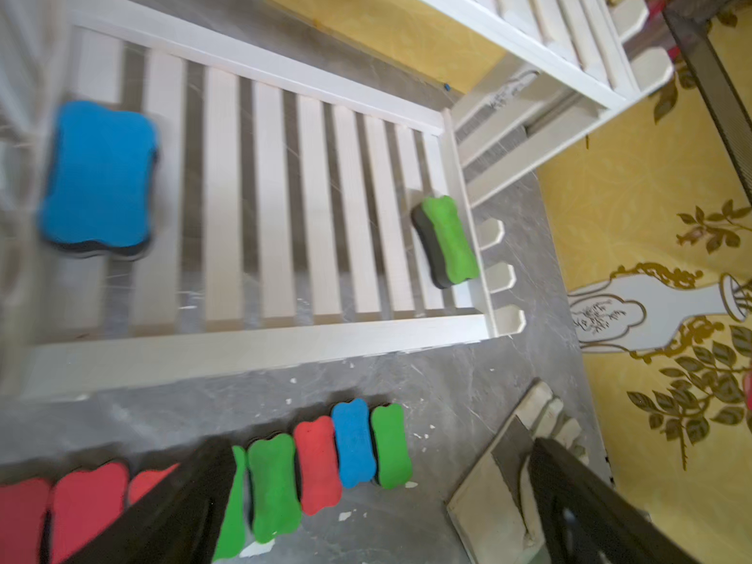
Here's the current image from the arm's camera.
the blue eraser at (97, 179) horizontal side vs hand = left
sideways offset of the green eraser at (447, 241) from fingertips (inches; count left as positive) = -2.2
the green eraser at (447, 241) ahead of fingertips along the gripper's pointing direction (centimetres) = 17.6
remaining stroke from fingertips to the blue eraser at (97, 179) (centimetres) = 9.1
